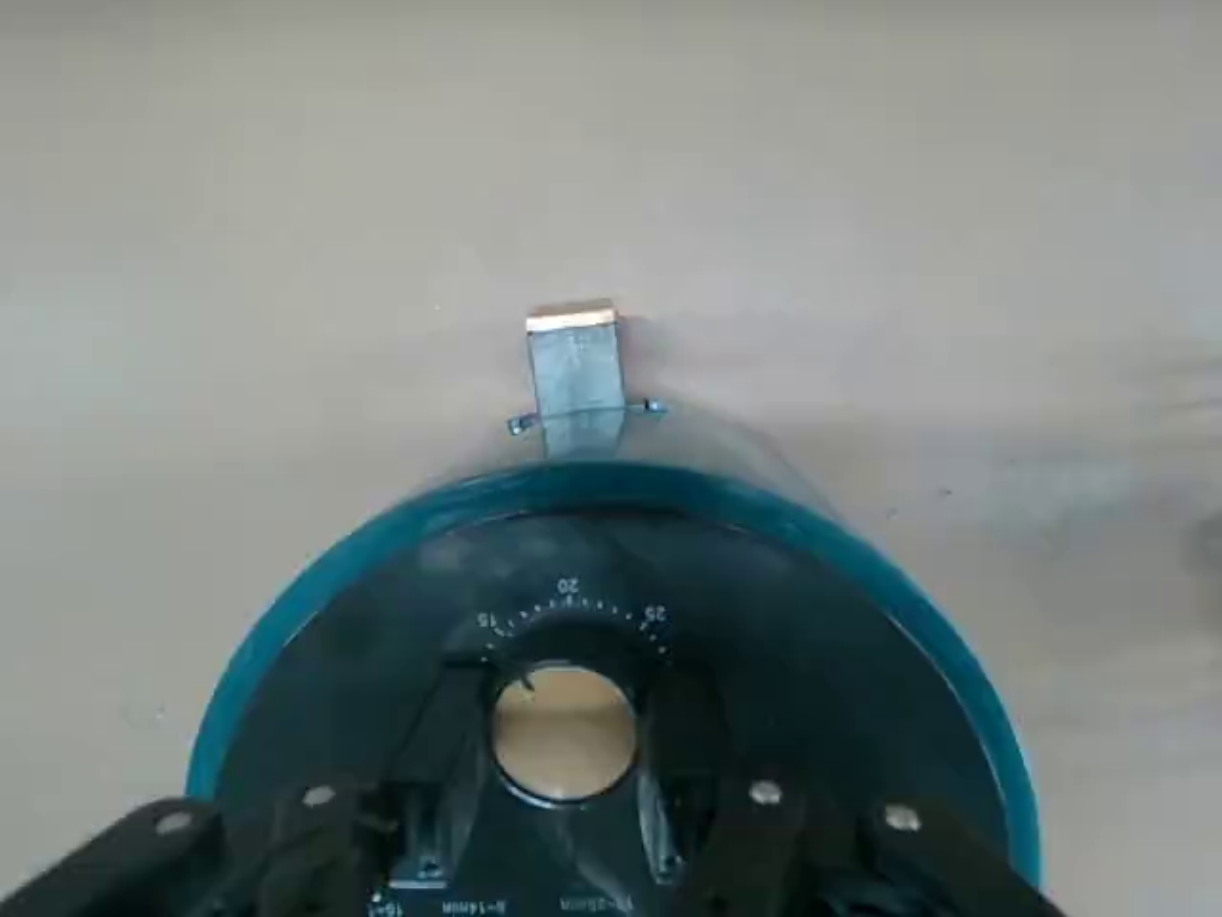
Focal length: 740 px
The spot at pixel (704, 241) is 0 cm above the tabletop.
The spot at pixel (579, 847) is 26 cm above the tabletop.
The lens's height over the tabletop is 42 cm.
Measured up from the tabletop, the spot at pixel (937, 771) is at 26 cm.
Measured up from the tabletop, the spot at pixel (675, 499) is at 26 cm.
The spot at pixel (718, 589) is 26 cm above the tabletop.
